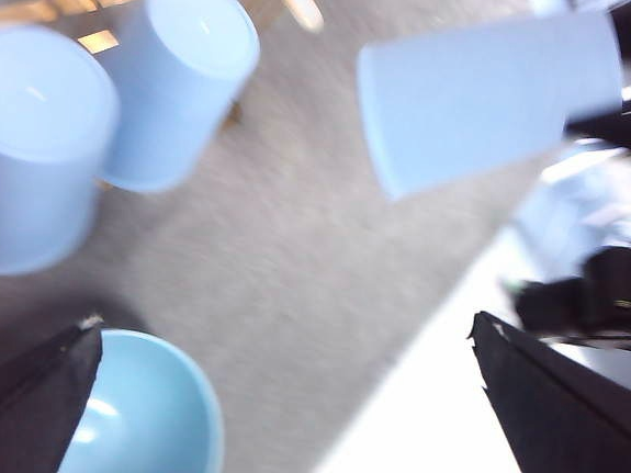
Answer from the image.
Q: Robot, is the bowl at (149, 408) under 9 cm from your finger tips?
A: No
